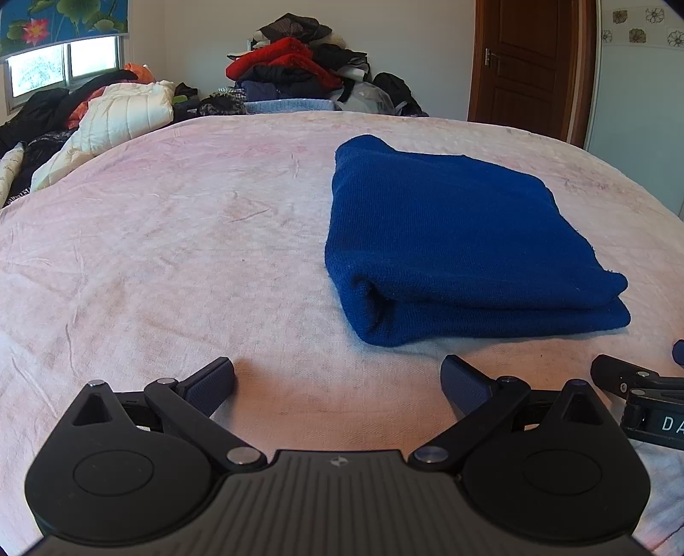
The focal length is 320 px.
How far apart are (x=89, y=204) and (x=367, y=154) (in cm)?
35.1

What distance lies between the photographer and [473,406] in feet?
0.338

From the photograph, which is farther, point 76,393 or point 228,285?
point 228,285

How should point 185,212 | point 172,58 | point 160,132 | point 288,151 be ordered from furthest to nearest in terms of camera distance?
1. point 172,58
2. point 160,132
3. point 288,151
4. point 185,212

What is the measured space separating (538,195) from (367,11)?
246.5 centimetres

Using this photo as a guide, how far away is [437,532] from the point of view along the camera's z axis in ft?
0.131

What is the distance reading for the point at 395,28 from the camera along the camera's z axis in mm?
1797

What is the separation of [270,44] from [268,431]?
2.203 metres

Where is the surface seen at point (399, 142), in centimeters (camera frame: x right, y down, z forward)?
(10.6, -24.2, 50.1)

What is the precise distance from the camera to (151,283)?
19.4 cm

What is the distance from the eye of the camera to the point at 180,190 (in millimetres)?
327

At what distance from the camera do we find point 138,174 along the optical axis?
39.2 cm

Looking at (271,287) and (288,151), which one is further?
(288,151)

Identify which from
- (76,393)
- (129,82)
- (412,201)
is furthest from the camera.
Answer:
(129,82)

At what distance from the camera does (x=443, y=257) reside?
0.598 feet

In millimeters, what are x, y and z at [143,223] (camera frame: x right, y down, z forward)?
(-187, -59, 266)

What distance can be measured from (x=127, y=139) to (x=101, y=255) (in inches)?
25.57

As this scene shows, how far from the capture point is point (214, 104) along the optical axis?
781 millimetres

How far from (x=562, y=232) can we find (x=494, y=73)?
2.501 m

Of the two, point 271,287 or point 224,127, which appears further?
point 224,127

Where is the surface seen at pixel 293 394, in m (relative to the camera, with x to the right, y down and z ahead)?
(-0.020, 0.050, 0.138)

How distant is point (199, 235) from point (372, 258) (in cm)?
15.8

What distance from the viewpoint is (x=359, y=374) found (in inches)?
5.77
